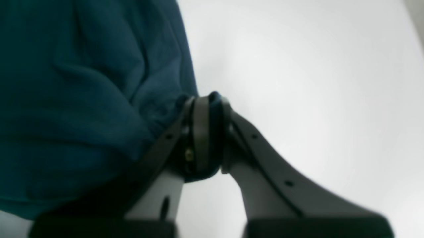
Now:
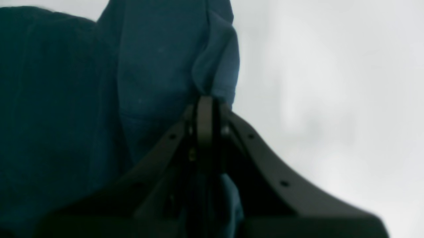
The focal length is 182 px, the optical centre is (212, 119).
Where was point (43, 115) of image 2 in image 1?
out of view
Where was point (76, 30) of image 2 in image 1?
out of view
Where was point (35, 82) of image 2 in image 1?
out of view
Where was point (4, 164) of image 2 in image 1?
out of view
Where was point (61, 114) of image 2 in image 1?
out of view
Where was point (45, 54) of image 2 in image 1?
out of view
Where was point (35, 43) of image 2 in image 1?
out of view
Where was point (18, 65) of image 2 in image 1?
out of view
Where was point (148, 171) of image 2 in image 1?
on the gripper
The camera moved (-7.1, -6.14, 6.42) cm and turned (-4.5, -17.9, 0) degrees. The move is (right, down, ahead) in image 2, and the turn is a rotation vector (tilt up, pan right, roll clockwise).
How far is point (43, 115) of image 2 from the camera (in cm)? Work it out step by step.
Same point in image 1: out of view, so can't triangulate
Estimated depth: about 16.6 cm
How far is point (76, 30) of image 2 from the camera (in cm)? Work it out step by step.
Same point in image 1: out of view, so can't triangulate
Estimated depth: about 16.7 cm
